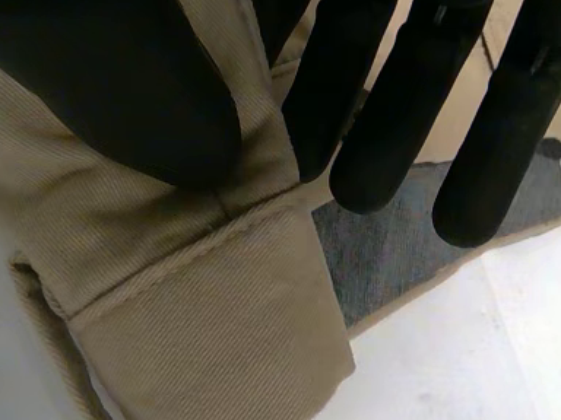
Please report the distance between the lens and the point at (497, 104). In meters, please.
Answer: Around 0.123m.
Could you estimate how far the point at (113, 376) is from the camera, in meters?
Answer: Maybe 0.104m.
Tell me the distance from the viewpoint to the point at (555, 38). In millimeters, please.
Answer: 115mm from the camera.
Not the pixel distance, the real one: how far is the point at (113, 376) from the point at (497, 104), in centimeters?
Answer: ~9.5cm
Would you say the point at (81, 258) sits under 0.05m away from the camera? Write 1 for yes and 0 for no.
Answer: 0
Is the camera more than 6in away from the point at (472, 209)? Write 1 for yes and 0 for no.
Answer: 0
